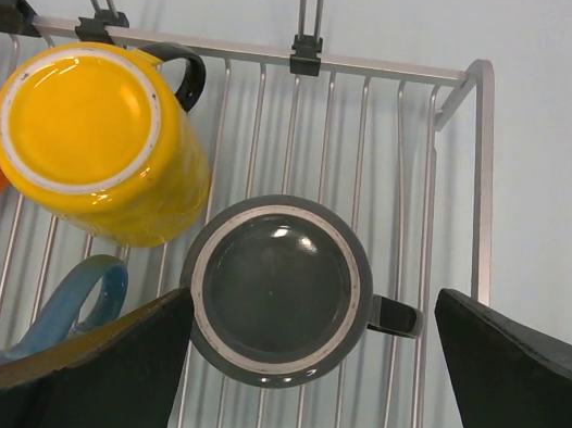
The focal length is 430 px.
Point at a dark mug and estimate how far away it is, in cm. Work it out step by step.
Pixel: (276, 274)
Endpoints: (253, 198), (325, 372)
Size in the image = sqrt((325 - 253)^2 + (372 - 198)^2) = 188 px
True size: about 8.0 cm
Distance from the camera = focal length * true size / size in the image = 430 * 8.0 / 188 = 18.3 cm
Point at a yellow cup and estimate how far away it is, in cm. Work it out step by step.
Pixel: (92, 138)
Endpoints: (100, 43), (100, 235)
Size in the image = 235 - 43 = 192 px
True size: about 9.1 cm
Distance from the camera = focal length * true size / size in the image = 430 * 9.1 / 192 = 20.4 cm
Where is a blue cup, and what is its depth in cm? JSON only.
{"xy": [52, 326], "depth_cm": 17.9}
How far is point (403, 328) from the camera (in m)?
0.206
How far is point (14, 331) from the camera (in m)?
0.288
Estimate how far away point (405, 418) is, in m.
0.296
